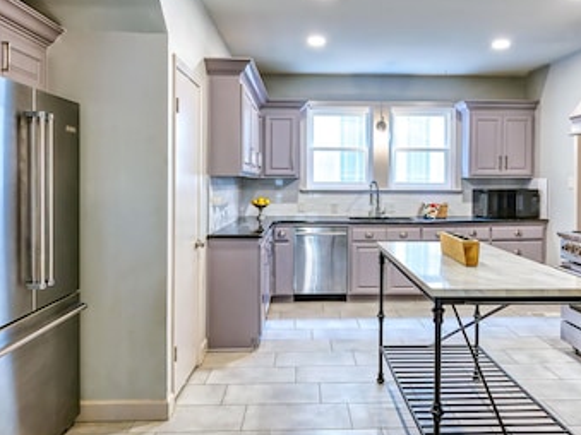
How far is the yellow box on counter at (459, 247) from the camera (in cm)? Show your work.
Opposite edges: (440, 244), (480, 255)
Real size ≈ 20.2 cm
Size in pixels = √((480 − 440)² + (255 − 244)²) = 41 px
Focal length ≈ 530 px
Depth = focal length × real size / size in pixels = 530 × 20.2 / 41 = 261.1 cm
